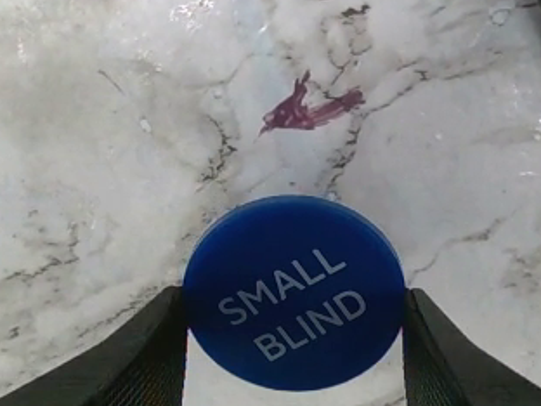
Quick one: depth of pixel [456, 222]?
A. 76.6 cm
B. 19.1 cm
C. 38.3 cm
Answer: B
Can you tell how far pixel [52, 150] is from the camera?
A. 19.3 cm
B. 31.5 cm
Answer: A
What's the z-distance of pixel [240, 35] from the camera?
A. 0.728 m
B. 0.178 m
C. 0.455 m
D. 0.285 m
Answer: B
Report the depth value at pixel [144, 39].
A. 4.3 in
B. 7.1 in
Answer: B
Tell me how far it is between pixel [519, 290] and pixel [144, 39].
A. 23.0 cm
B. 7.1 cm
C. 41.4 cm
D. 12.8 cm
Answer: D
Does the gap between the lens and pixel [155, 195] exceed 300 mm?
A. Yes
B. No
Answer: B
